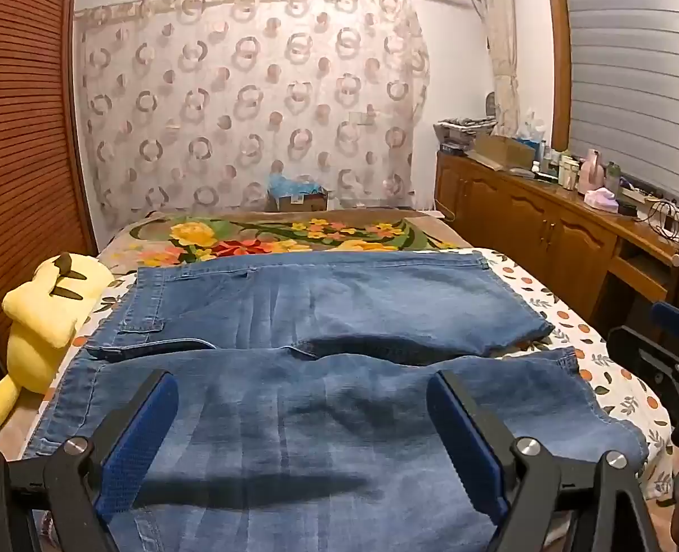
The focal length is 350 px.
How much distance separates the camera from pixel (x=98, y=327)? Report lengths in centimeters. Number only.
34.6
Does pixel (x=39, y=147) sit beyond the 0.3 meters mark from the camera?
Yes
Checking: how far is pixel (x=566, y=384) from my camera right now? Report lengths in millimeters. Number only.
280
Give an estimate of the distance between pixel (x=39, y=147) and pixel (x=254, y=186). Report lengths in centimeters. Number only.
140.8
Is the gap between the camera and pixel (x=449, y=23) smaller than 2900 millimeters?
Yes
